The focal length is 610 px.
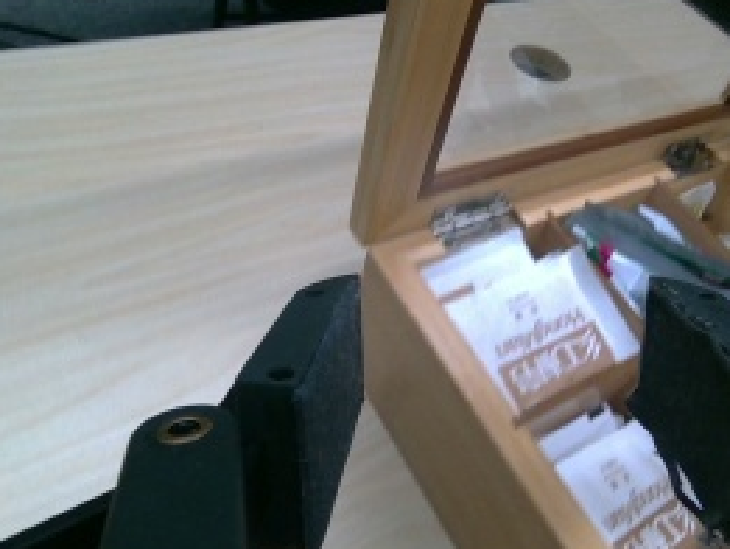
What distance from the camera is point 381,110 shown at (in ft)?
0.62

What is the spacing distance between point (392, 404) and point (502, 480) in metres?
0.07

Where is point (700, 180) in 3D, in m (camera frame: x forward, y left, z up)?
(0.290, -0.171, 0.048)

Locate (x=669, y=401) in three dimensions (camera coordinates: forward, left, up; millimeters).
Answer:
(87, -47, -20)

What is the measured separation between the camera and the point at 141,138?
346 mm

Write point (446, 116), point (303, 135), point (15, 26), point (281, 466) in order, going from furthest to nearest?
point (15, 26), point (303, 135), point (446, 116), point (281, 466)

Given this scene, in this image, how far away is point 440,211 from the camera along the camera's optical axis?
22.8 cm

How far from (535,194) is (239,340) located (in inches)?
5.61

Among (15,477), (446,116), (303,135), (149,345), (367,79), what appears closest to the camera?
(446,116)

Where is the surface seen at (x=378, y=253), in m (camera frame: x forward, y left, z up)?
(0.219, -0.006, 0.007)

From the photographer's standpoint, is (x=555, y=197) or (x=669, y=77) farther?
(x=669, y=77)

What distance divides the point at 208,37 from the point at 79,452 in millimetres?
282

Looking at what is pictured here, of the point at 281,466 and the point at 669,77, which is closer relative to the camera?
the point at 281,466

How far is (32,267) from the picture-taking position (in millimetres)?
285

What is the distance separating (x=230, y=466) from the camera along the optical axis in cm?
6.5

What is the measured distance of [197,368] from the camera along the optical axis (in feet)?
0.86

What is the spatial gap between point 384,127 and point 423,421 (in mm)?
104

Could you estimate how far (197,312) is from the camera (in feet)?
0.92

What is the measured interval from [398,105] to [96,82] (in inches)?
9.91

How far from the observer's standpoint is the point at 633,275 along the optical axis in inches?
9.06

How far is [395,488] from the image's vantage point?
0.24 meters

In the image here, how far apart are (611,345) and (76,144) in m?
0.28

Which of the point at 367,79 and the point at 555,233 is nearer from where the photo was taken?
the point at 555,233
